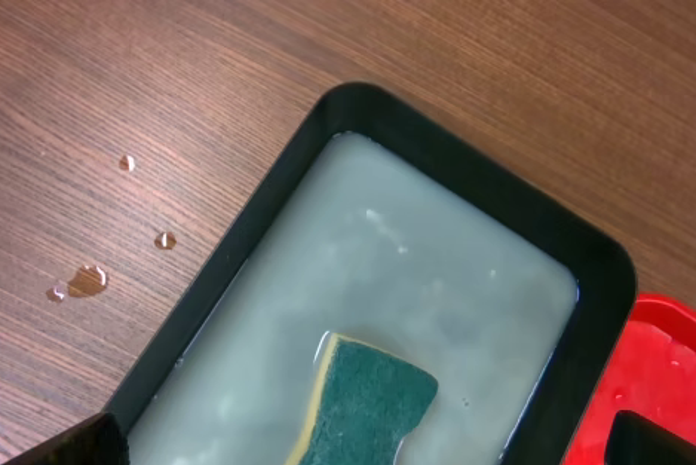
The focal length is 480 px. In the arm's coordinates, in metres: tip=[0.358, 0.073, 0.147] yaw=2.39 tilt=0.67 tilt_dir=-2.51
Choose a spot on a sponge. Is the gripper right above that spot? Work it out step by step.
Sponge: at (374, 392)
Going straight down, the gripper lands at: (321, 397)
Gap right in the picture ≈ 0.025 m
Gap up in the picture ≈ 0.003 m
Picture right, in the arm's axes = (cos(yaw), sin(yaw)) = (cos(2.39), sin(2.39)) = (-0.731, 0.683)
Picture up, in the arm's axes = (-sin(yaw), cos(yaw)) = (-0.683, -0.731)
Move = gap right * picture right + gap up * picture up = 0.025 * (-0.731, 0.683) + 0.003 * (-0.683, -0.731) = (-0.020, 0.015) m
Goal = tip + move = (0.358, 0.073) + (-0.020, 0.015) = (0.338, 0.088) m
Length of the move = sqrt((-0.020)^2 + 0.015^2) = 0.025 m
Lined up (within 0.02 m)? 0.025 >= 0.02, so no
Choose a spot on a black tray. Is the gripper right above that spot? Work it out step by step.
Black tray: at (358, 109)
Going straight down, the gripper lands at: (321, 397)
Gap right in the picture ≈ 0.015 m
Gap up in the picture ≈ 0.148 m
Picture right, in the arm's axes = (cos(yaw), sin(yaw)) = (cos(2.39), sin(2.39)) = (-0.731, 0.683)
Picture up, in the arm's axes = (-sin(yaw), cos(yaw)) = (-0.683, -0.731)
Move = gap right * picture right + gap up * picture up = 0.015 * (-0.731, 0.683) + 0.148 * (-0.683, -0.731) = (-0.112, -0.098) m
Goal = tip + move = (0.358, 0.073) + (-0.112, -0.098) = (0.246, -0.025) m
Length of the move = sqrt((-0.112)^2 + (-0.098)^2) = 0.149 m
Lined up (within 0.02 m)? 0.149 >= 0.02, so no
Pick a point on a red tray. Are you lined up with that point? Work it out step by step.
Red tray: at (687, 378)
Going straight down, the gripper lands at: (321, 397)
Gap right in the picture ≈ 0.216 m
Gap up in the picture ≈ 0.010 m
Picture right, in the arm's axes = (cos(yaw), sin(yaw)) = (cos(2.39), sin(2.39)) = (-0.731, 0.683)
Picture up, in the arm's axes = (-sin(yaw), cos(yaw)) = (-0.683, -0.731)
Move = gap right * picture right + gap up * picture up = 0.216 * (-0.731, 0.683) + 0.010 * (-0.683, -0.731) = (-0.165, 0.140) m
Goal = tip + move = (0.358, 0.073) + (-0.165, 0.140) = (0.193, 0.213) m
Length of the move = sqrt((-0.165)^2 + 0.140^2) = 0.216 m
Lined up (within 0.02 m)? 0.216 >= 0.02, so no
